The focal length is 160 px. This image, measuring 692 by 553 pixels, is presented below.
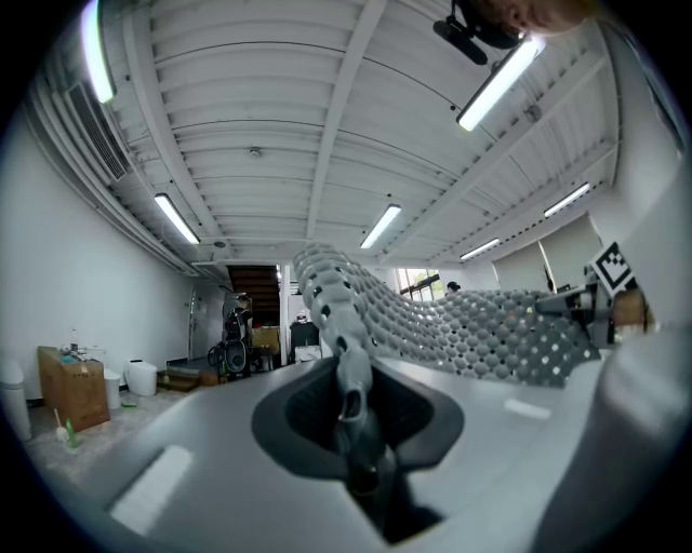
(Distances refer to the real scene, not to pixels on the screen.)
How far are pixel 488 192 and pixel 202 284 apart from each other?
7.25 metres

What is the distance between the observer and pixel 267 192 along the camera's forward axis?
6.449 ft

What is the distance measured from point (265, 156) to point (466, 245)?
4.64 m

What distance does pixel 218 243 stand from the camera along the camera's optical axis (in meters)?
2.26

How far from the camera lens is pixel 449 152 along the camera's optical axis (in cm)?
156.0

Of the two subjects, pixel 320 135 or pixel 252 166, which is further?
pixel 252 166

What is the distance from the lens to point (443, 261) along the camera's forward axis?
457.9cm

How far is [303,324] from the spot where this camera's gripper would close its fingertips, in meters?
3.71

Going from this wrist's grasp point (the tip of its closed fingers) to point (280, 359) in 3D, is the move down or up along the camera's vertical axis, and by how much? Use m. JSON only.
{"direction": "down", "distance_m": 1.734}

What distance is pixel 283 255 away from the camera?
3570mm

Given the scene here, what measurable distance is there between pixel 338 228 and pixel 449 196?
6.437 feet

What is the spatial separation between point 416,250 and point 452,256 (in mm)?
1091

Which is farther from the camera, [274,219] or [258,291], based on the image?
[258,291]

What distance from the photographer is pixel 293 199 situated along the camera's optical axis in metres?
2.17

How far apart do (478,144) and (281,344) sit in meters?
4.78

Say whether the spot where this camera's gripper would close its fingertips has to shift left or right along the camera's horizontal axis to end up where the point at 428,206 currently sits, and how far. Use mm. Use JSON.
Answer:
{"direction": "right", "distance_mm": 1313}

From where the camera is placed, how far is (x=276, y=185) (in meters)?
1.87

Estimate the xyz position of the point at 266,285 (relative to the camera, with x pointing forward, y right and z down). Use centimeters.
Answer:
(419.0, -234.8, 24.3)

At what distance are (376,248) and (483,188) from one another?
2.58 meters

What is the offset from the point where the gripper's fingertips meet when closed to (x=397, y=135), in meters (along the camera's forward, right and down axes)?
(1.289, 0.474, -1.570)

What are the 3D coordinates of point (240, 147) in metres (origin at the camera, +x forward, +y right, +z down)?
(1.266, -1.184, -1.377)

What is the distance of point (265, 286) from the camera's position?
4177 mm

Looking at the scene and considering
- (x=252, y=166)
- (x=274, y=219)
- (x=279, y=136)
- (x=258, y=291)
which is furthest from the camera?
(x=258, y=291)

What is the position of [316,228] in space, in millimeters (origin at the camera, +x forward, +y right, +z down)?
(2927, -665, -899)

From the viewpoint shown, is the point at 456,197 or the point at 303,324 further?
the point at 303,324

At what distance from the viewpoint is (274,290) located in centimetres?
426.2

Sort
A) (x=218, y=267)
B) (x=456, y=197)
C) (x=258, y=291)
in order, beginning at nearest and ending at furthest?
(x=456, y=197)
(x=218, y=267)
(x=258, y=291)
